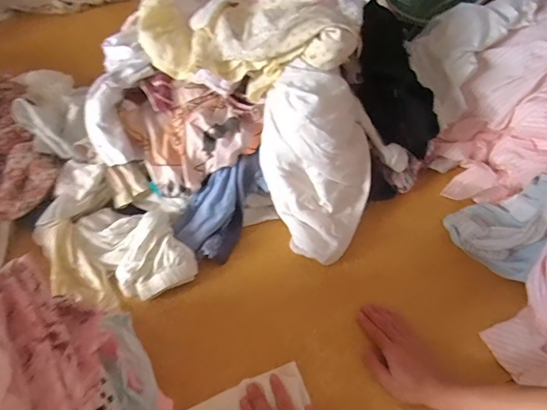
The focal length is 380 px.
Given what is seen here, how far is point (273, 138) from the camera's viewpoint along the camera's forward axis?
1.958 ft

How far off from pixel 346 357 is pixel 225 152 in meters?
0.367

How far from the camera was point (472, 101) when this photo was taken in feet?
2.280

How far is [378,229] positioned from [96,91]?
50.6cm

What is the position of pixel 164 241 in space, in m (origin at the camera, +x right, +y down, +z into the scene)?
(-0.166, 0.057, 0.598)

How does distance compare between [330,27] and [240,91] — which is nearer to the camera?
[330,27]

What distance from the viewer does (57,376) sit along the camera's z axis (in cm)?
31.9

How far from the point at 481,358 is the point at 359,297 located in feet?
0.629

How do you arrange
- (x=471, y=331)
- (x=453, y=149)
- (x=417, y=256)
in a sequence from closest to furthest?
(x=471, y=331), (x=417, y=256), (x=453, y=149)

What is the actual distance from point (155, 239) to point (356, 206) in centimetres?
33.2

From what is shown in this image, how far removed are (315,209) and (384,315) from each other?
205 mm

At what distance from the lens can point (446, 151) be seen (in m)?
0.733

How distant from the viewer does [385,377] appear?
0.502m

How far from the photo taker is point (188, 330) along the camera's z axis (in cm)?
56.9

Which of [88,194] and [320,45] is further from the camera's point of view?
[88,194]

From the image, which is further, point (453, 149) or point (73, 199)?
point (453, 149)

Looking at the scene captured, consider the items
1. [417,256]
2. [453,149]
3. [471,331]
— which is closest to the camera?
[471,331]

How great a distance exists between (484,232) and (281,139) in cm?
35.8

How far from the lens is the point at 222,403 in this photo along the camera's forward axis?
0.487 metres

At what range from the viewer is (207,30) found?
0.611 metres

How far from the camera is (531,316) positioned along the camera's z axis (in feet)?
1.795

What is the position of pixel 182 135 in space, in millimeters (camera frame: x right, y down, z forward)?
(-149, -113, 646)

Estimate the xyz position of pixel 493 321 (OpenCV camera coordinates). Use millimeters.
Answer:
(334, 177, 553)
